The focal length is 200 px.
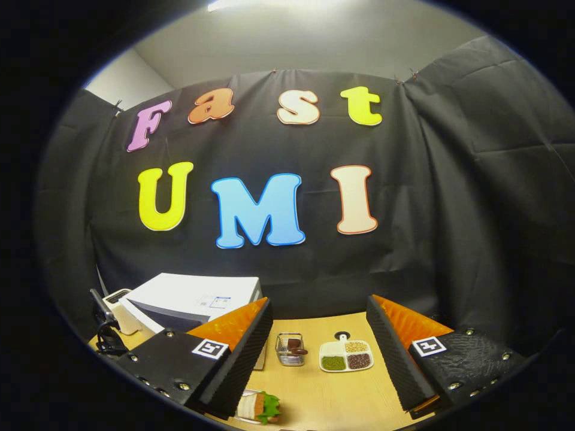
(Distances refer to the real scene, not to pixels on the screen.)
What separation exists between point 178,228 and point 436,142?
1185 mm

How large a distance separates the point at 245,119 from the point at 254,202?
41.5 cm

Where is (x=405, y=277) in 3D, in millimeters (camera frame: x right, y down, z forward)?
(516, 317, 692)

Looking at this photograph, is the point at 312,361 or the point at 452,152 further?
the point at 452,152

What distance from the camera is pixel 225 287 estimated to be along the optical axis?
21.50 inches

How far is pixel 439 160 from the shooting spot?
592 mm

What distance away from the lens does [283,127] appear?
28.86 inches

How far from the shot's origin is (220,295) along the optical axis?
0.486 metres

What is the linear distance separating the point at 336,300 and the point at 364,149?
74.6 cm

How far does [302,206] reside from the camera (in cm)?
73.6

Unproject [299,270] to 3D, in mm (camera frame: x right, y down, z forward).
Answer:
(44, 244, 726)

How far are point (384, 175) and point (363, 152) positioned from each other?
14.6cm

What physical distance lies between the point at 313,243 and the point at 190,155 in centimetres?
66.3

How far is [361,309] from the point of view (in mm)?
701

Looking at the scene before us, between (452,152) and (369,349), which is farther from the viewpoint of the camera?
(452,152)

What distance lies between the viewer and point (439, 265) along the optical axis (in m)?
0.600

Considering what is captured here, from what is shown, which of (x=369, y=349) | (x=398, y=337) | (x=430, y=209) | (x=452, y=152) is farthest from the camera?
(x=430, y=209)

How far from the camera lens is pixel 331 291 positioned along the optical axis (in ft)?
2.348

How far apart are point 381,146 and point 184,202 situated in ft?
2.912

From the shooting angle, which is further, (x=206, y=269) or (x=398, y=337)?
(x=206, y=269)

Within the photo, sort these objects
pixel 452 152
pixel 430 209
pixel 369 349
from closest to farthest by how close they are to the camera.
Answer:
1. pixel 369 349
2. pixel 452 152
3. pixel 430 209

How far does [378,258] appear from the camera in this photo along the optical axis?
2.358 ft

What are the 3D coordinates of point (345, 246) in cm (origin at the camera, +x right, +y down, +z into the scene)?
(23.0, 14.0, 72.8)
